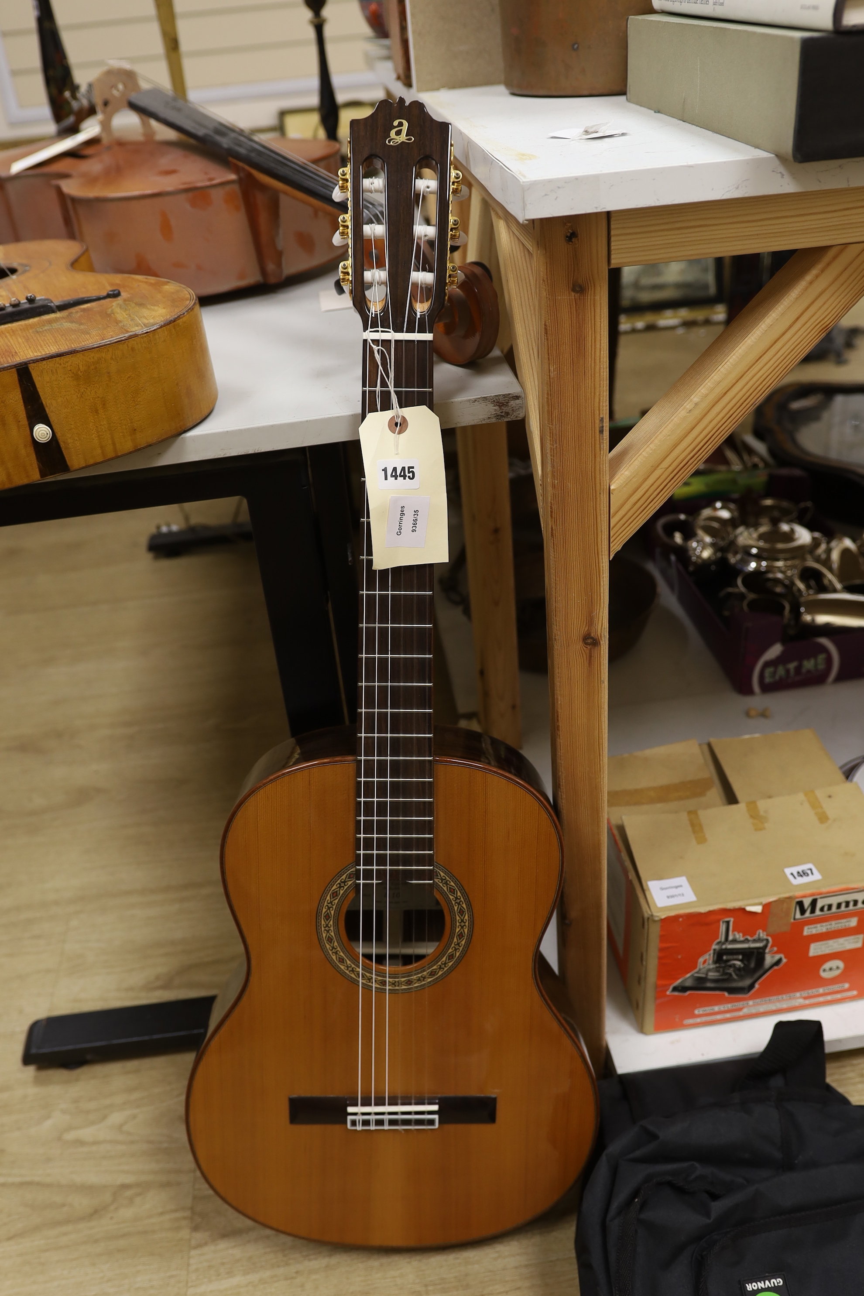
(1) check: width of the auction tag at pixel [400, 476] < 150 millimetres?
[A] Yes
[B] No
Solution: A
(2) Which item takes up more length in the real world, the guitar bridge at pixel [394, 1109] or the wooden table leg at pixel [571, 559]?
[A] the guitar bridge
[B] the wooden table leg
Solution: B
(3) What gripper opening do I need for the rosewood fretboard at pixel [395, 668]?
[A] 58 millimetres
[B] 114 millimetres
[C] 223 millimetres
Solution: A
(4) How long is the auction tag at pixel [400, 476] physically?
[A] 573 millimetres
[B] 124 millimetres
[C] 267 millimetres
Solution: B
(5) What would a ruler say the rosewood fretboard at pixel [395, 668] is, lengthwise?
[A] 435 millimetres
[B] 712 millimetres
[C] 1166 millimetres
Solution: A
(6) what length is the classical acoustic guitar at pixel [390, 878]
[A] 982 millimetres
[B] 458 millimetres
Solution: A
